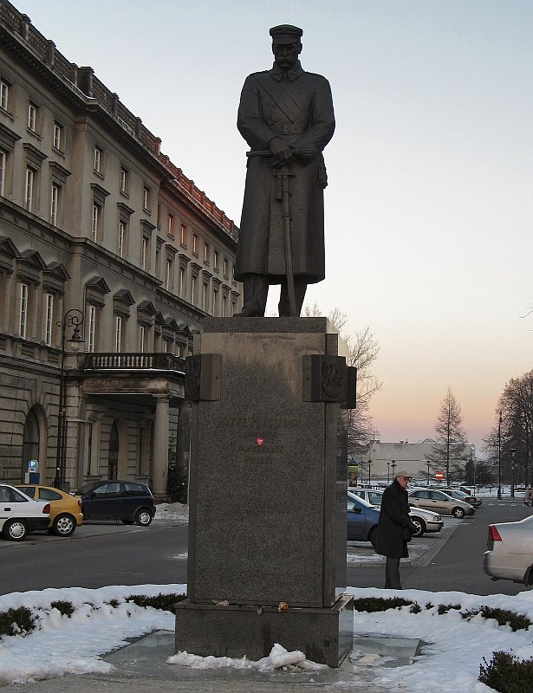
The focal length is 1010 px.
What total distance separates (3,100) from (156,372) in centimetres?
1450

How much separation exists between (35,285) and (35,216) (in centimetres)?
299

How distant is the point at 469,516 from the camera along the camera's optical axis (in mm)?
53969

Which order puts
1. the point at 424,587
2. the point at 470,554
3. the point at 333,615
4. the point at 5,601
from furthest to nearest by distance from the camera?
the point at 470,554 > the point at 424,587 > the point at 5,601 > the point at 333,615

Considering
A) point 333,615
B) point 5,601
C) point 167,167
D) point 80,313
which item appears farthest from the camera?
point 167,167

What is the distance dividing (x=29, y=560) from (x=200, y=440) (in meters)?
14.3

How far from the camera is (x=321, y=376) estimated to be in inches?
356

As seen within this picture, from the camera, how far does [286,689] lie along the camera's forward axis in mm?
7688

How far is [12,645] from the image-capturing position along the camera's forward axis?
9172mm

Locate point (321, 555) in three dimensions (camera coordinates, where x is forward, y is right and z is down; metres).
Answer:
(8.88, 0.48, 1.85)

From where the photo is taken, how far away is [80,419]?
47.7m

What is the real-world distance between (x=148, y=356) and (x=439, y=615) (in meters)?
38.5

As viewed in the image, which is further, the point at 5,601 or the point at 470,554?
the point at 470,554

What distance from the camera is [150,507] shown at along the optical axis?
37.4 m

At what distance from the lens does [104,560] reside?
73.5 feet

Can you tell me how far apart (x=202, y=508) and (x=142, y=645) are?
1.50 m

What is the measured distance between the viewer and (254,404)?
912cm

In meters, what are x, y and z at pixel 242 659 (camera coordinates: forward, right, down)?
(8.59, -0.21, 2.68)

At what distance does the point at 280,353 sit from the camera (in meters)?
9.18

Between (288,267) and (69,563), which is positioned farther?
(69,563)

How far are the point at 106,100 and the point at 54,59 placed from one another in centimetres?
652

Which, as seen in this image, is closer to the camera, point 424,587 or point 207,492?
point 207,492

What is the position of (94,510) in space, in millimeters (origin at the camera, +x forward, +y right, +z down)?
(36219, -6183, 5918)
